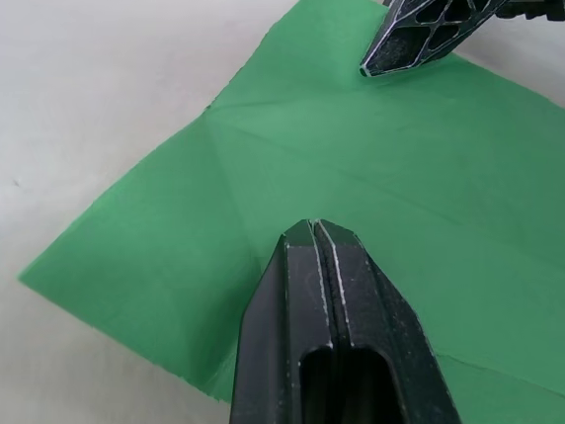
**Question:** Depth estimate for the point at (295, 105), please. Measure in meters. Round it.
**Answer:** roughly 0.12 m

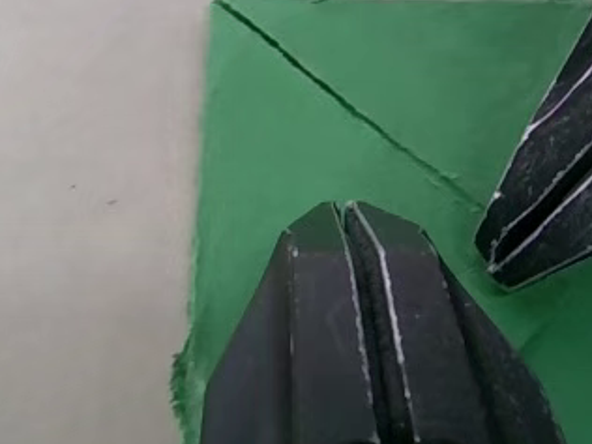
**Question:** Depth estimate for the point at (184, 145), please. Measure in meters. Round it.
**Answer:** roughly 0.11 m

